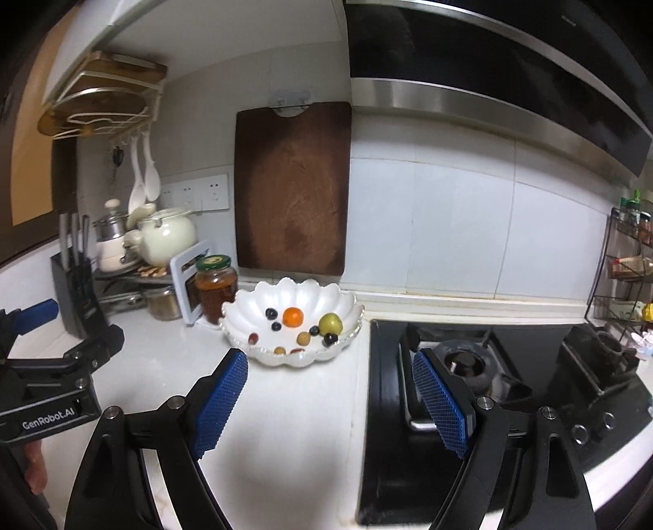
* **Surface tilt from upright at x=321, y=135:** 1 degree
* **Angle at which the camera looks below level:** 20 degrees
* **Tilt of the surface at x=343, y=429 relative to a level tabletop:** 0 degrees
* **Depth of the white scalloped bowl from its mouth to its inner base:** 5.9 centimetres
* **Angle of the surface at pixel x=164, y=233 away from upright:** 12 degrees
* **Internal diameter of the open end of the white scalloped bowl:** 26.7 centimetres
